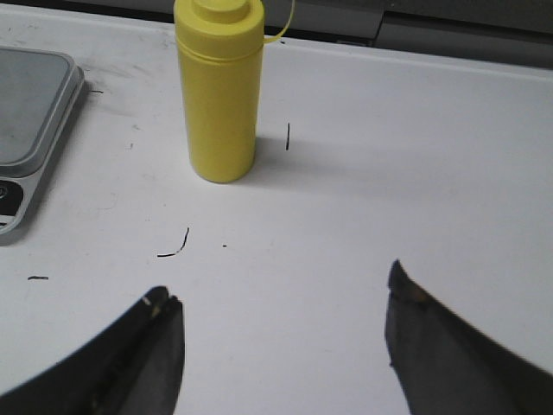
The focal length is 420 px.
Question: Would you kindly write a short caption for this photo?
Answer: A robot gripper's view of a yellow bottle and a grey device on a marked table.

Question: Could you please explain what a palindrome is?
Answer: A palindrome is a word or phrase that reads the same forwards and backwards, such as "level".

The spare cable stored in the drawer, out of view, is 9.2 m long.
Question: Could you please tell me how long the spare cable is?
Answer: 9.2 m

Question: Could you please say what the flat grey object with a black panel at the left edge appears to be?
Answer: It looks like a small digital scale, only partly in view.

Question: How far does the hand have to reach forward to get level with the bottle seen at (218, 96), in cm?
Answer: About 21.7cm

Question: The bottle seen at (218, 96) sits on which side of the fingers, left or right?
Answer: Left

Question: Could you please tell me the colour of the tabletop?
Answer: White

